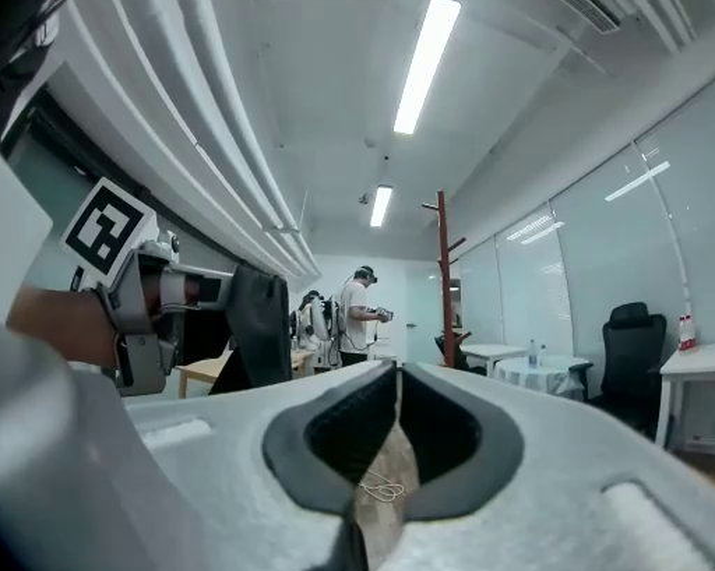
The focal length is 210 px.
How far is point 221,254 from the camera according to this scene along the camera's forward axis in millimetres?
2393

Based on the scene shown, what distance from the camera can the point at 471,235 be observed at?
3.441 m

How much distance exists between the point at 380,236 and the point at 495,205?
2801mm

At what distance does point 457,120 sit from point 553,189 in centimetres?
144.3

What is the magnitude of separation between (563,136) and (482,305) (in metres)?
2.672

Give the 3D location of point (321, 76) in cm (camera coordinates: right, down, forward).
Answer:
(-45.2, -205.9, 154.7)

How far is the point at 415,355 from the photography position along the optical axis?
180.43 inches

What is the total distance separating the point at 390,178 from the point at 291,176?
1651 mm

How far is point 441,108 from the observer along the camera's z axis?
1819 millimetres

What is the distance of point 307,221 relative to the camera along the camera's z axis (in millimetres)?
4643

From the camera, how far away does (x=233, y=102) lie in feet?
2.478

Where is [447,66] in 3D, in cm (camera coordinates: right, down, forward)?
(79.8, -214.9, 130.5)

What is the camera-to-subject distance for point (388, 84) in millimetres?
1591

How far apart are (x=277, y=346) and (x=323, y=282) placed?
15.384 feet

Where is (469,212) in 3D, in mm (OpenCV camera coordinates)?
(2099, -1356, 3457)

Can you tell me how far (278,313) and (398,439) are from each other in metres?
2.275

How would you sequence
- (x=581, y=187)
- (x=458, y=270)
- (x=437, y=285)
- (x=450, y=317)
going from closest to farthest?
(x=450, y=317) → (x=581, y=187) → (x=458, y=270) → (x=437, y=285)

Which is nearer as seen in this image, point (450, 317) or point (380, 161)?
point (450, 317)

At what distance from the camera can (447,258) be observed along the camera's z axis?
2.803 feet

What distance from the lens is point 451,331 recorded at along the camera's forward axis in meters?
0.805

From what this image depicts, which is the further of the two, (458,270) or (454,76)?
(458,270)

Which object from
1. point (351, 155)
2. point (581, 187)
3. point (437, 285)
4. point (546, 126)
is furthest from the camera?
point (437, 285)

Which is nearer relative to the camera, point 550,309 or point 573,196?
point 573,196
